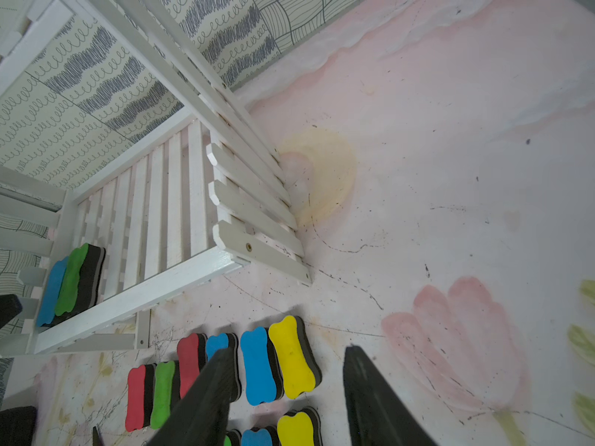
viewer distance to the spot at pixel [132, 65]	18.2 in
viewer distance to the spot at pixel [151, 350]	15.0 in
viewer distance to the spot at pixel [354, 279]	11.4 in
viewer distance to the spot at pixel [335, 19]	18.4 in
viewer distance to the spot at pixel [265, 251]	8.5 in
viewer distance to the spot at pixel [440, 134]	11.9 in
